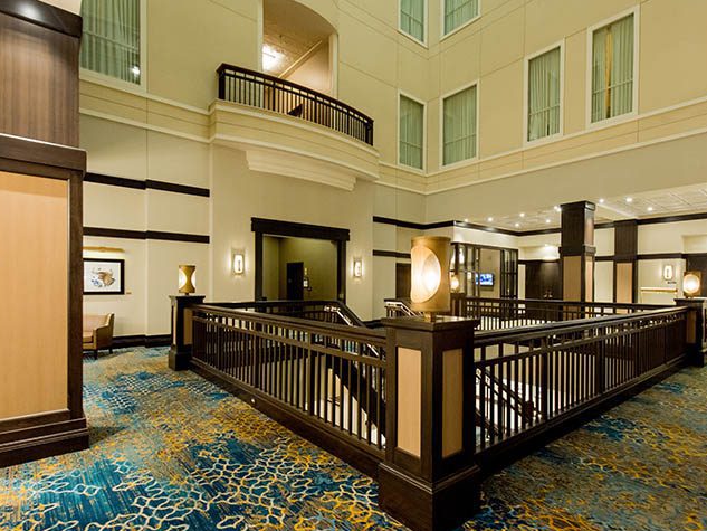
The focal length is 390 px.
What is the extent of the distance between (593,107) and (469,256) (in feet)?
18.1

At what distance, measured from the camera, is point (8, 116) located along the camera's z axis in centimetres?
298

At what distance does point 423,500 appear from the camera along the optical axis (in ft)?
6.41

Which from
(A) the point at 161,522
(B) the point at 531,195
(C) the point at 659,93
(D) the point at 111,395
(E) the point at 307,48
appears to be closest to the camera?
(A) the point at 161,522

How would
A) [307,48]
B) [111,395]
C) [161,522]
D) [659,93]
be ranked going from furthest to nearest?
[307,48], [659,93], [111,395], [161,522]

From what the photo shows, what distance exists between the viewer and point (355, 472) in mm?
2630

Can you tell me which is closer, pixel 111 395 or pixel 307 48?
pixel 111 395

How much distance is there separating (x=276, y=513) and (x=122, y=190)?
7.18 m

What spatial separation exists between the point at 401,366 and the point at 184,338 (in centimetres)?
443

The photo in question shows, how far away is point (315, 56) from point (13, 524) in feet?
38.6

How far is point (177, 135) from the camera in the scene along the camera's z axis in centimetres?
807

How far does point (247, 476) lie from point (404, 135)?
1099 centimetres

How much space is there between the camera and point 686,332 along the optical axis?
233 inches

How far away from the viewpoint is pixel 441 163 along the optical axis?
1184 centimetres

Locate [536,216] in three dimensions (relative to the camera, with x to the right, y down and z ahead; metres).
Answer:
(5.49, -1.46, 11.35)

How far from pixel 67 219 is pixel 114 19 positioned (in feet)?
21.4

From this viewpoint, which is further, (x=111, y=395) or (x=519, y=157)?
(x=519, y=157)

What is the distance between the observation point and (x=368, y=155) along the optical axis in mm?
9717

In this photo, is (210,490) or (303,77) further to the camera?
(303,77)

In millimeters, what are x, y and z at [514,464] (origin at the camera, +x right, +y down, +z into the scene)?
(1159, 1427, 2683)

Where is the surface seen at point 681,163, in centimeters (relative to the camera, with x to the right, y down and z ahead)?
(616, -190, 697)

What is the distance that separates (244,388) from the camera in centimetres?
421

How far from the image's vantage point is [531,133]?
944cm
